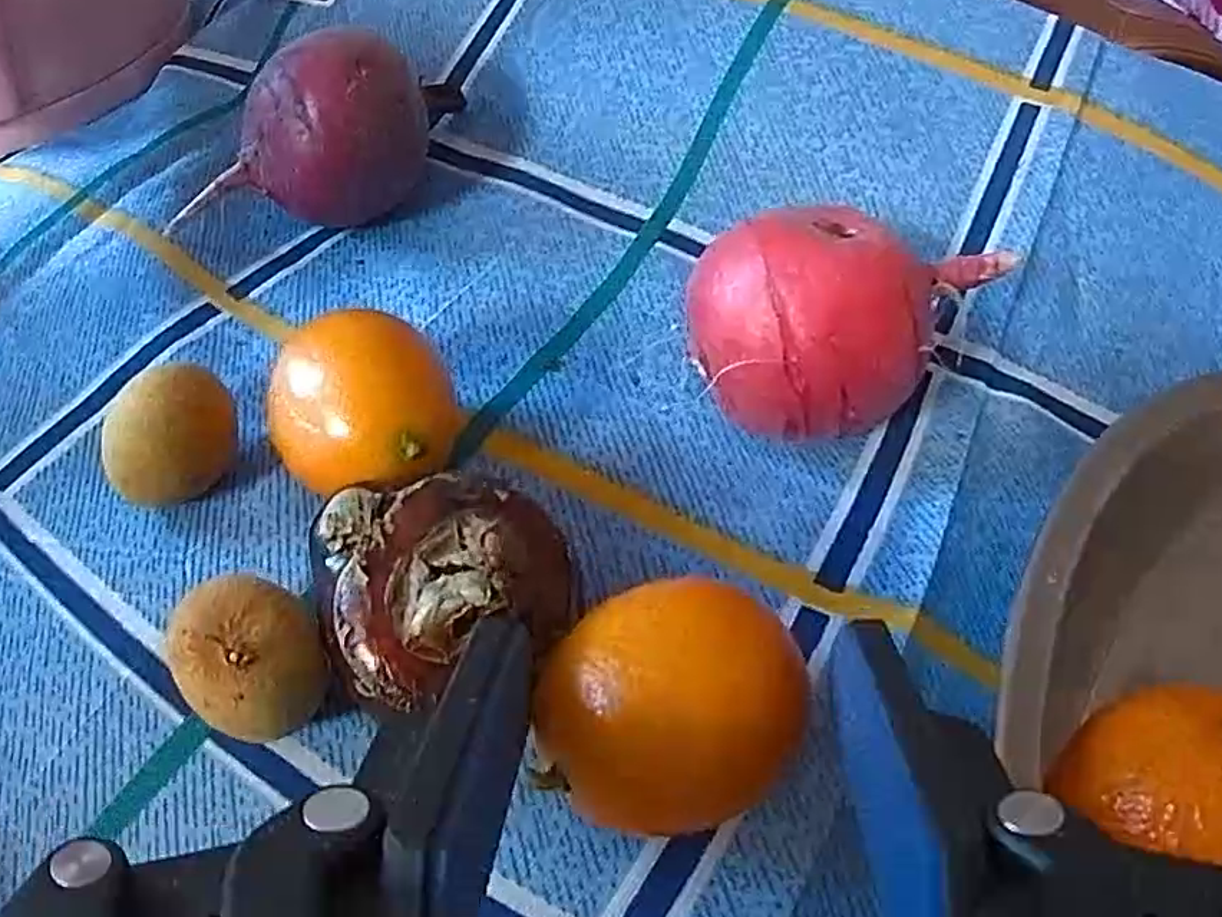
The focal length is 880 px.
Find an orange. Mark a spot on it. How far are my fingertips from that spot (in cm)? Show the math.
Where the fingertips would meet: pixel (681, 658), depth: about 12.9 cm
Orange: pixel (676, 693), depth: about 10.6 cm
Forward = object depth - fingertip depth = 10.6 - 12.9 = -2.3 cm
Right of the fingertips: about -0.1 cm
Down from the fingertips: about -0.2 cm
Total distance = sqrt(forward^2 + right^2 + down^2) = sqrt((-2.3)^2 + (-0.1)^2 + (-0.2)^2) = 2.3 cm
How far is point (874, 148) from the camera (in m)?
0.222
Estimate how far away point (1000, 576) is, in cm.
16.8
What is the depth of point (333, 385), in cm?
14.7
